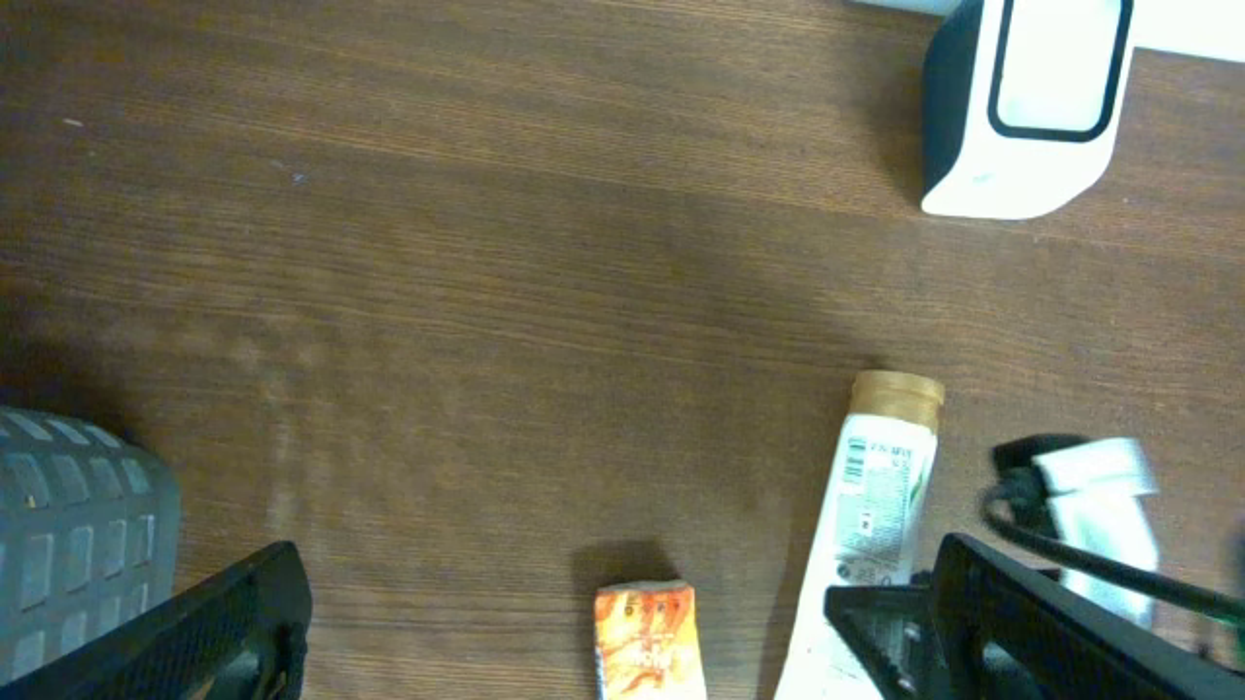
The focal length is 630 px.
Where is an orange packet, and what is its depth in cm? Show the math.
Location: (650, 669)
Endpoints: (596, 640), (697, 640)
Size in pixels = 697 − 596 = 101 px
Actual size ≈ 5.3 cm
Depth = focal length × actual size / size in pixels = 630 × 5.3 / 101 = 33.1 cm
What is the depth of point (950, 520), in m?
0.380
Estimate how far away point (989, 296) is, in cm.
40.3
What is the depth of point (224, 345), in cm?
35.2
